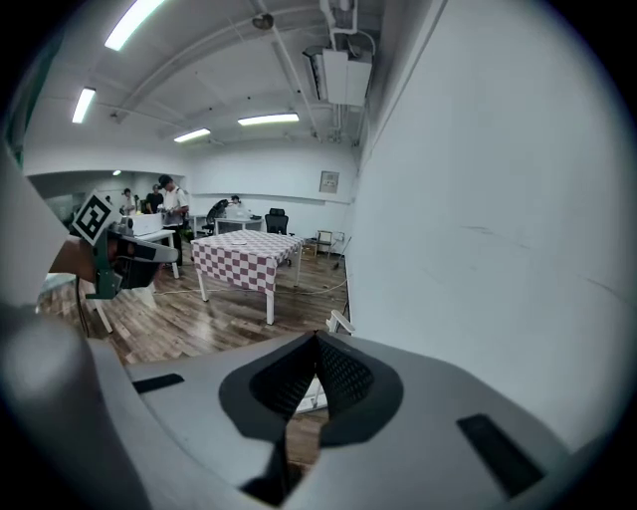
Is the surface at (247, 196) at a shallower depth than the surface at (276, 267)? No.
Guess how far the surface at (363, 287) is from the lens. ~136cm.
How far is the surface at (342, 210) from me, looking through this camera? ~380cm.
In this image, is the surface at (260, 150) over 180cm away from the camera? Yes.
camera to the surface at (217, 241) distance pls ~140cm.
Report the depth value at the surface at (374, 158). ~160cm.
